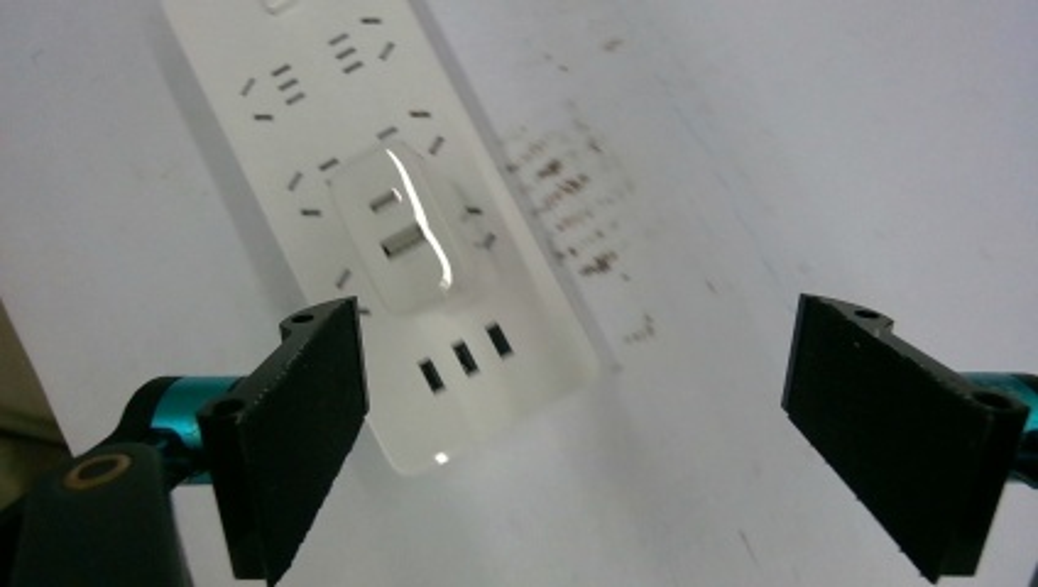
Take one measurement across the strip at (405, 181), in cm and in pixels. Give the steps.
Real size ~ 8.4 cm
Endpoints: (281, 244), (480, 144)
Size in pixels = sqrt((480 - 281)**2 + (244 - 144)**2) = 223 px
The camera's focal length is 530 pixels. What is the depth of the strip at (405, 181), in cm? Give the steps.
Distance = focal length * real size / size in pixels = 530 * 8.4 / 223 = 20.0 cm
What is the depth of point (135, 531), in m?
0.050
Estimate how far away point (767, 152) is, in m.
0.224
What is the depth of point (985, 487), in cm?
6.3
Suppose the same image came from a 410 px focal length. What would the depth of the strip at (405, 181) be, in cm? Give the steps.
Distance = focal length * real size / size in pixels = 410 * 8.4 / 223 = 15.4 cm
